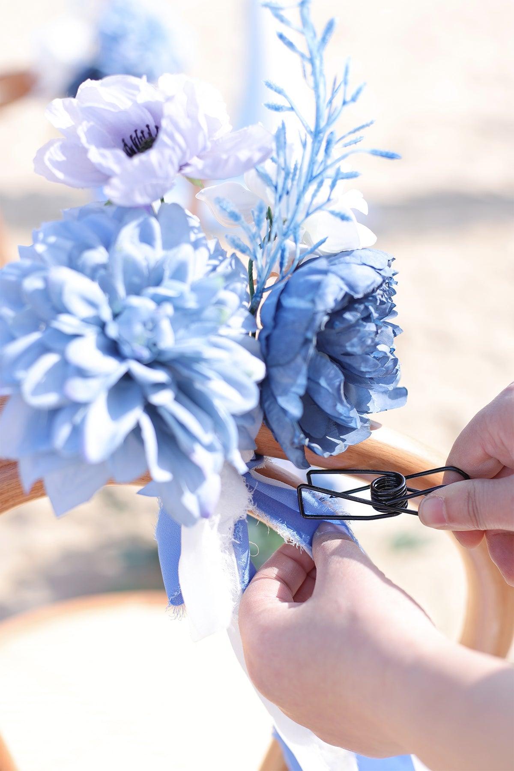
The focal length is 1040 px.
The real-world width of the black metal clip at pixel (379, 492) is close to 0.017 metres.
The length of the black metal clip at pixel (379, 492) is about 0.060 metres.
